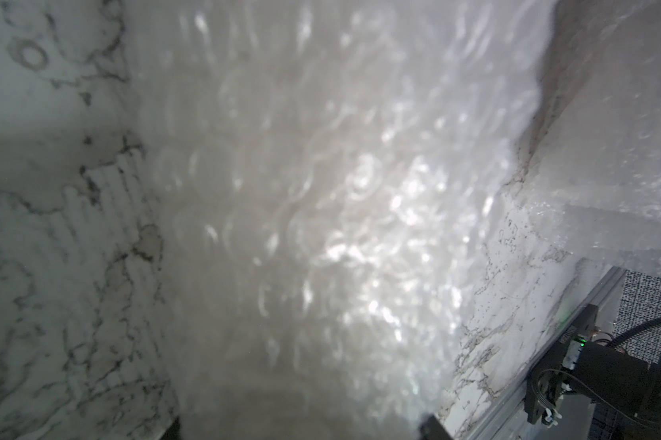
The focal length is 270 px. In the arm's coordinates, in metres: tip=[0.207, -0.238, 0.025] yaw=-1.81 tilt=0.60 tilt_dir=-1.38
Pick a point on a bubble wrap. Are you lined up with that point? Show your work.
Bubble wrap: pixel (596, 185)
Where the gripper would land if it went straight down: (275, 367)
Error right in the image ~ 0.206 m
Error up in the image ~ 0.065 m
Image right, in the arm's axes = (cos(yaw), sin(yaw)) = (cos(-1.81), sin(-1.81)) = (-0.237, -0.972)
Image up, in the arm's axes = (-sin(yaw), cos(yaw)) = (0.972, -0.237)
Move = error right * image right + error up * image up = 0.206 * (-0.237, -0.972) + 0.065 * (0.972, -0.237) = (0.014, -0.216) m
New position = tip + move = (0.207, -0.238) + (0.014, -0.216) = (0.221, -0.454) m
Length of the move = sqrt(0.014**2 + (-0.216)**2) = 0.216 m
Lined up (within 0.02 m)? 0.216 >= 0.02, so no
